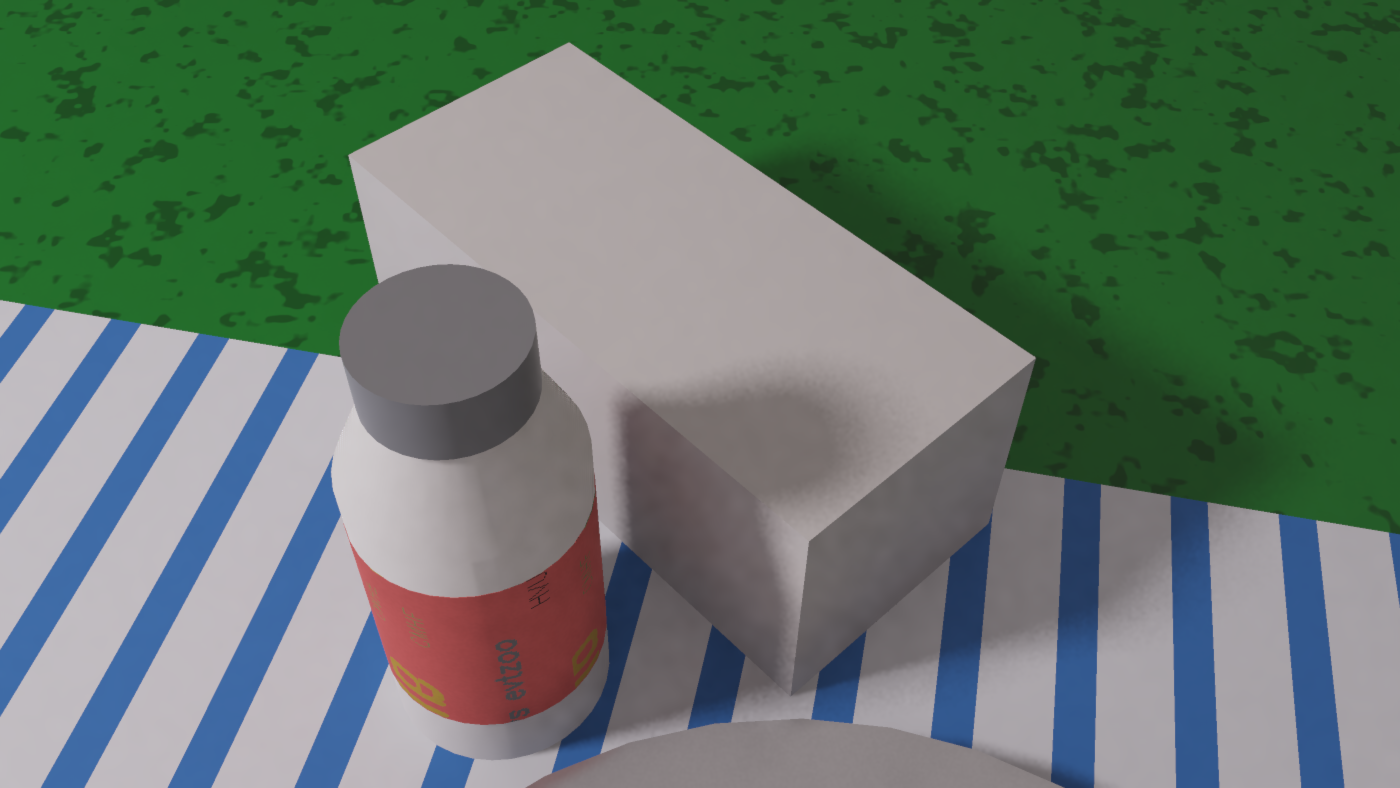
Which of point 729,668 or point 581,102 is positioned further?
point 581,102

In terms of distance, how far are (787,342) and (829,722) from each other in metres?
0.074

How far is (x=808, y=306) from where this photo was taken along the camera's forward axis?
27.6 centimetres

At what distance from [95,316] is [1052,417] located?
24.3 cm

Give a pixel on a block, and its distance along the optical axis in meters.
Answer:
(714, 352), 0.268 meters

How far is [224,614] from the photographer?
29.2 centimetres

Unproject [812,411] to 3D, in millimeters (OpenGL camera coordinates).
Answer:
(21, -3, -258)

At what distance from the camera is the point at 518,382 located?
20.6 cm

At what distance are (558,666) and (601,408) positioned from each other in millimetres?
53

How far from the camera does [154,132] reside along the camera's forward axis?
15.76 inches

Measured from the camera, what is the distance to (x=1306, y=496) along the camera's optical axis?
0.316 meters

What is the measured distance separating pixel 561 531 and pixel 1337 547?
18.5 cm

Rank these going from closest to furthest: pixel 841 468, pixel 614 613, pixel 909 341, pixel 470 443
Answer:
1. pixel 470 443
2. pixel 841 468
3. pixel 909 341
4. pixel 614 613

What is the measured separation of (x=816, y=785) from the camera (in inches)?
10.01

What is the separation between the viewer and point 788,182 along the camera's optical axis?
0.388 meters

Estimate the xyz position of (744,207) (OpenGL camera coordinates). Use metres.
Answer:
(0.010, 0.041, -0.296)

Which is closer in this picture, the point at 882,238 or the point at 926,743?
the point at 926,743

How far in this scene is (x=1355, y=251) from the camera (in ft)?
1.215
